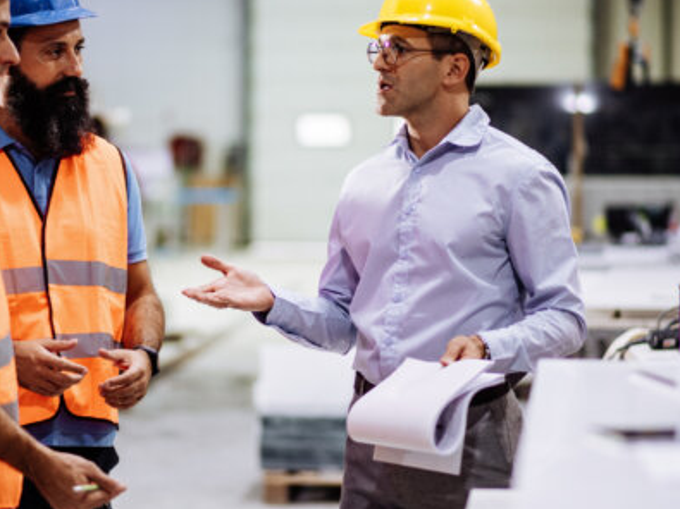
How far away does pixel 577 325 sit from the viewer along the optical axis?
2.39m

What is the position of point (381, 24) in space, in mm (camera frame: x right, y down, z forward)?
(86, -479, 2625)

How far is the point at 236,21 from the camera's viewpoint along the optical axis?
20909 millimetres

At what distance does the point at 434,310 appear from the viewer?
2.42 metres

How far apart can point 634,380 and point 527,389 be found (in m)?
6.19

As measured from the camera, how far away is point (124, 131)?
21042 mm

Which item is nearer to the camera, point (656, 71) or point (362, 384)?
point (362, 384)

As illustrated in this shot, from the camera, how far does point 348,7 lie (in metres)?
20.3

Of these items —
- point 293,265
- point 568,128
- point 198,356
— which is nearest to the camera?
point 198,356

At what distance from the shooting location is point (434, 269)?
242 cm

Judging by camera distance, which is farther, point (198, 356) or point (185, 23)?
point (185, 23)

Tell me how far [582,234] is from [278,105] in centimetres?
1236

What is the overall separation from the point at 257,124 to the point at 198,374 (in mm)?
11626

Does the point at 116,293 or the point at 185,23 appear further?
the point at 185,23

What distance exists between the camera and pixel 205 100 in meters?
20.9

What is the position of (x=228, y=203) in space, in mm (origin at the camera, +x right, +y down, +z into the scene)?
(-1829, -831, 20421)

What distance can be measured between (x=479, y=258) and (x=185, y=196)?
60.4 feet

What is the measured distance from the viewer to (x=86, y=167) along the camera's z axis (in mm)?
2430

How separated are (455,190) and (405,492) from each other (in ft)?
1.92

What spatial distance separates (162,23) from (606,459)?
2045 cm

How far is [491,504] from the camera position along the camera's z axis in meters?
1.94

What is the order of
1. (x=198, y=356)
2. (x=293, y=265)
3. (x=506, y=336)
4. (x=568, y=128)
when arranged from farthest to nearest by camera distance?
(x=293, y=265) → (x=568, y=128) → (x=198, y=356) → (x=506, y=336)

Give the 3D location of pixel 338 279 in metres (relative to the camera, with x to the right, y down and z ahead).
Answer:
(0.00, 0.05, 2.65)
